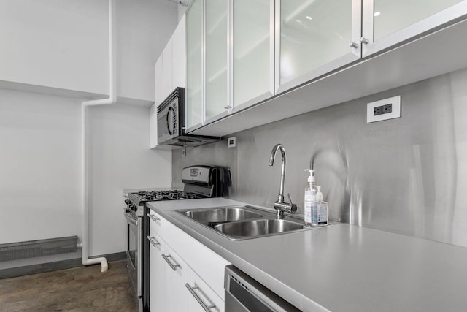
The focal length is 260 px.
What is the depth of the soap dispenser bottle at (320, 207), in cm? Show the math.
Endpoints: (320, 185), (320, 225)
True size: about 17.3 cm
Apparent size = 225 - 185 = 40 px
Distance from the camera = focal length * true size / apparent size = 260 * 17.3 / 40 = 112.5 cm
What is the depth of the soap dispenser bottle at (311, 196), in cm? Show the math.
Endpoints: (310, 168), (310, 224)
True size: about 24.9 cm
Apparent size = 224 - 168 = 56 px
Distance from the camera = focal length * true size / apparent size = 260 * 24.9 / 56 = 115.6 cm
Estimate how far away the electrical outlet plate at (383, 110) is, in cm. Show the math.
Endpoints: (366, 112), (401, 106)
True size: about 14.2 cm
Apparent size = sqrt((401 - 366)^2 + (112 - 106)^2) = 36 px
Distance from the camera = focal length * true size / apparent size = 260 * 14.2 / 36 = 102.6 cm
